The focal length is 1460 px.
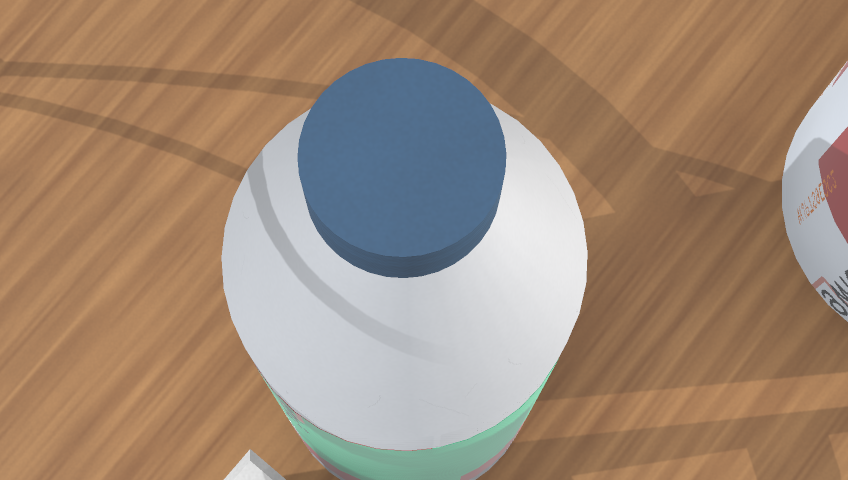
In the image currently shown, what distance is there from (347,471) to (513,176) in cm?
12.6

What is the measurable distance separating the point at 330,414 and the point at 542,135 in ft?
0.574

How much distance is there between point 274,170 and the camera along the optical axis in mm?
254

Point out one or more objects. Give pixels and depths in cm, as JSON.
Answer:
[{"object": "bottle", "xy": [405, 289], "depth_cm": 22.7}]

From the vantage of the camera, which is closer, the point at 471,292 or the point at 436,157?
the point at 436,157

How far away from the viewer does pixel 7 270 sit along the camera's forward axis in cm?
40.1

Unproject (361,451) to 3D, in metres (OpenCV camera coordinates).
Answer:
(-0.012, 0.042, 0.287)

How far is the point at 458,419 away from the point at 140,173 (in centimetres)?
18.3

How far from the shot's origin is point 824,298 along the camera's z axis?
0.394 m

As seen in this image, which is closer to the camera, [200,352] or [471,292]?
[471,292]

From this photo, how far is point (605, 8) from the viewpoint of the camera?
1.386 feet

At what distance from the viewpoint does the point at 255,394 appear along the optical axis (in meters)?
0.393

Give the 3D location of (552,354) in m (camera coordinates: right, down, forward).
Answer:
(0.023, 0.020, 0.259)

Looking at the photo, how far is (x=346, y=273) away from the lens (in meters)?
0.229

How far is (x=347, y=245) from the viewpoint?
20.8 centimetres

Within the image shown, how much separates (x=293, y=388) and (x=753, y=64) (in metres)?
0.215

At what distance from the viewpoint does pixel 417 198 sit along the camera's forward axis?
207mm

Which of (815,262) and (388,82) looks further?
(815,262)
